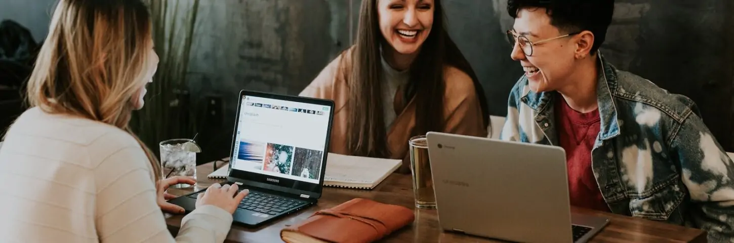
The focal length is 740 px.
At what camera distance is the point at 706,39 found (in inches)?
86.7

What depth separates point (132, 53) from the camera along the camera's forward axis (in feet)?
4.49

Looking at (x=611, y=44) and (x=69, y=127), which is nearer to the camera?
(x=69, y=127)

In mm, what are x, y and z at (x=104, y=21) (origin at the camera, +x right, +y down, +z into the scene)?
(-474, -180, 1332)

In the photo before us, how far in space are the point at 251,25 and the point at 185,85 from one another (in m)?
0.51

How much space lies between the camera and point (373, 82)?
2.41m

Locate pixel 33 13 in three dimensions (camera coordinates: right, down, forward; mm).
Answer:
(-1672, -541, 3701)

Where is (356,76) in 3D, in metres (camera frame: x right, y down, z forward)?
(-0.03, -0.15, 2.45)

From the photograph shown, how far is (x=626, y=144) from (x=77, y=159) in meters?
1.21

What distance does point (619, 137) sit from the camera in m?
1.75

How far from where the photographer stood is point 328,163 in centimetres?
200

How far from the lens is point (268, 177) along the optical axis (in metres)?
1.81

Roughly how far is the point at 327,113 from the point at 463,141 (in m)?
0.45

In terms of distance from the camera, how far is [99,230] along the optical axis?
1291 millimetres

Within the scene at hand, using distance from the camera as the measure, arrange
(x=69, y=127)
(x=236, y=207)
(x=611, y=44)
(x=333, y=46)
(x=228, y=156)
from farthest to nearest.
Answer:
(x=228, y=156), (x=333, y=46), (x=611, y=44), (x=236, y=207), (x=69, y=127)

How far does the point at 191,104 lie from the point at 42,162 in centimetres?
229

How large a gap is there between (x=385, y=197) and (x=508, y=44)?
3.25 ft

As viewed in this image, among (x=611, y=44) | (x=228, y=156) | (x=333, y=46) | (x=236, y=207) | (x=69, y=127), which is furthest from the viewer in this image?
(x=228, y=156)

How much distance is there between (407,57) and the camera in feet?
8.00

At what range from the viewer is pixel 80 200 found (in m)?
1.26

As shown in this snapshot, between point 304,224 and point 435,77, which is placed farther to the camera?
point 435,77

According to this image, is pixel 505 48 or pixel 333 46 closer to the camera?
pixel 505 48

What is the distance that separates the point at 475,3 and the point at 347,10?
588 millimetres
